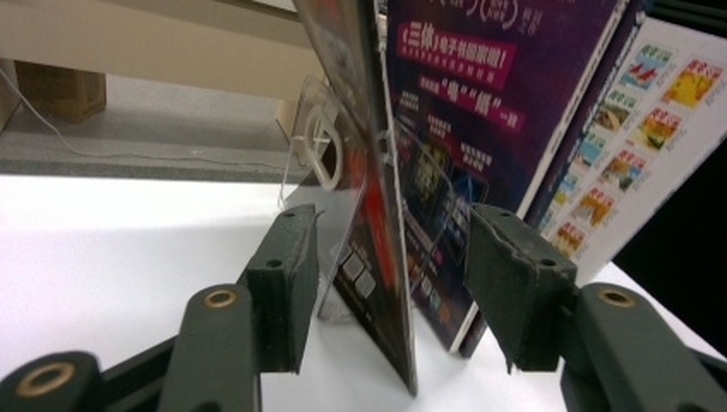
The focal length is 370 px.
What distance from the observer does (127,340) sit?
9.08 inches

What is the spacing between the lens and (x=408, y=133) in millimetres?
311

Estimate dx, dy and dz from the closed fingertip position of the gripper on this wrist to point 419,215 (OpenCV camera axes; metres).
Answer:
(0.038, 0.000, 0.200)

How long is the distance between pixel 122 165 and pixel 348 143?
149.0 cm

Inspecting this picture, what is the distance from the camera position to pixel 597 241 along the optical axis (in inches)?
12.33

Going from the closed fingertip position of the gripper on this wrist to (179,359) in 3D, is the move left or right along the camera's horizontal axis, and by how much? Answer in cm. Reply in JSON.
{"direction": "left", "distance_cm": 3.6}

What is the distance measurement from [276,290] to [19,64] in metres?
1.90

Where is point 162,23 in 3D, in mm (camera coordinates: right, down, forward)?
(-675, -616, 1240)

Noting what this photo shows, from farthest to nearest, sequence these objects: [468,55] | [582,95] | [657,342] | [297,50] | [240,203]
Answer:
1. [297,50]
2. [240,203]
3. [468,55]
4. [582,95]
5. [657,342]

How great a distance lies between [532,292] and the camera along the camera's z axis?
7.4 cm

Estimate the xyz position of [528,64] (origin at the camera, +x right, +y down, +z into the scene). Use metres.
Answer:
(0.084, -0.072, 0.187)

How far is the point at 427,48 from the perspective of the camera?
266 mm

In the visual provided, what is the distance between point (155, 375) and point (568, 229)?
0.34 m

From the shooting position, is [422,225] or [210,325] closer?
[210,325]

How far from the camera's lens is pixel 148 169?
144.4 cm

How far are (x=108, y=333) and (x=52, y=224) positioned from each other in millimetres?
118

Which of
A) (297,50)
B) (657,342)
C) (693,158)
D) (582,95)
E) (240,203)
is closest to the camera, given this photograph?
(657,342)

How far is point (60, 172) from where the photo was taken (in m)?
1.28

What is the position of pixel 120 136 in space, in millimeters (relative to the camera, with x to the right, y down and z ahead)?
(-1030, -298, 1572)

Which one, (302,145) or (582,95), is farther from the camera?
(302,145)

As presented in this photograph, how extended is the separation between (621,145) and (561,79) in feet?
0.56

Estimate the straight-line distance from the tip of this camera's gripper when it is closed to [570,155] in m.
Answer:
0.12

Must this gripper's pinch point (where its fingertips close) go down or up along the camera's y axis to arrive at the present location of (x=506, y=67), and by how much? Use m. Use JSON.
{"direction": "up", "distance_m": 0.083}

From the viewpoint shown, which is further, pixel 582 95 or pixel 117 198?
pixel 117 198

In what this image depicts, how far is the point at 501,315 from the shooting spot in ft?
0.28

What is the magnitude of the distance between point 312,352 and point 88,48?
1.42m

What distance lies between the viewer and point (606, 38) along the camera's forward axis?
0.15m
